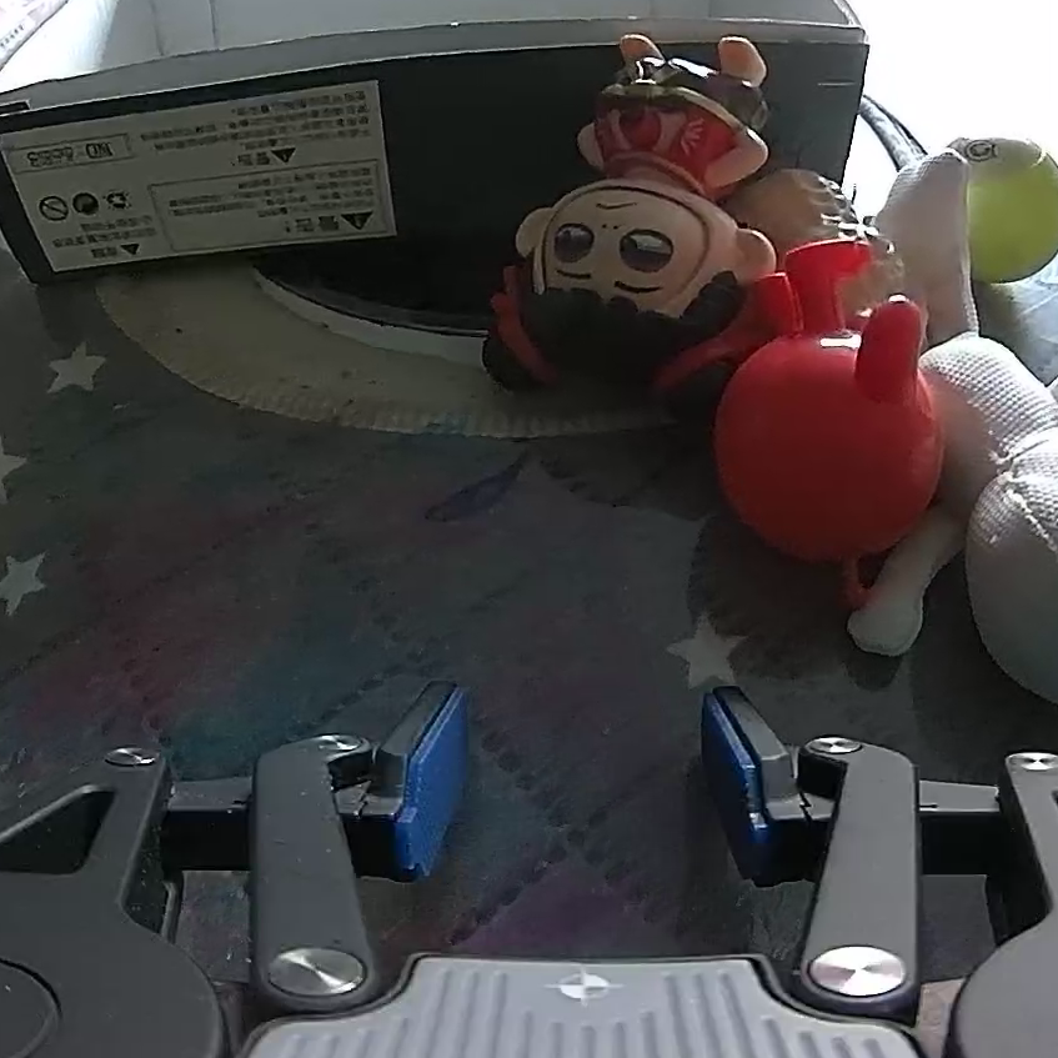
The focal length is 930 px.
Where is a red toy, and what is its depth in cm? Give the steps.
Location: (827, 435)
Edge pixels: (748, 526), (909, 301)
Size in pixels = sqrt((909 - 748)^2 + (526 - 301)^2) = 277 px
Real size: about 6.0 cm
Depth = focal length * real size / size in pixels = 930 * 6.0 / 277 = 20.1 cm
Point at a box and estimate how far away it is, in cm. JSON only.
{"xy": [382, 74], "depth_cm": 23.5}
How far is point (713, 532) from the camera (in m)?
0.213
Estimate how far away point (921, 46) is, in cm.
42.2
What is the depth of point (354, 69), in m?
0.232
